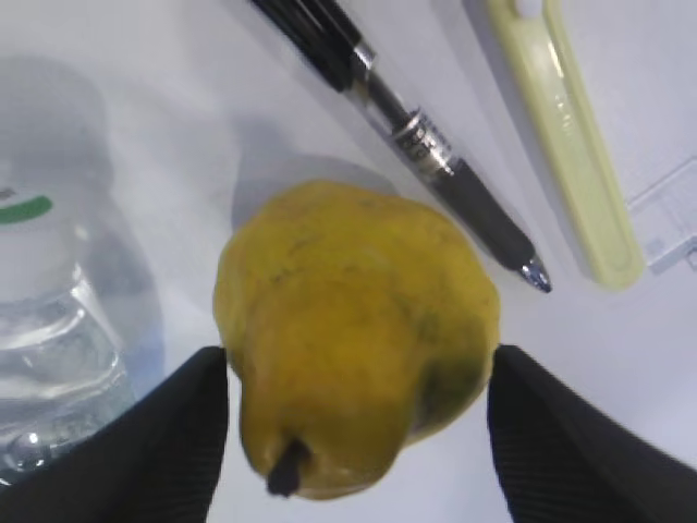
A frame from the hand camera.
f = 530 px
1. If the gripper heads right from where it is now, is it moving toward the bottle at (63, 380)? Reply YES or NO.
NO.
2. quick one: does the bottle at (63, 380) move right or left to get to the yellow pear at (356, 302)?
right
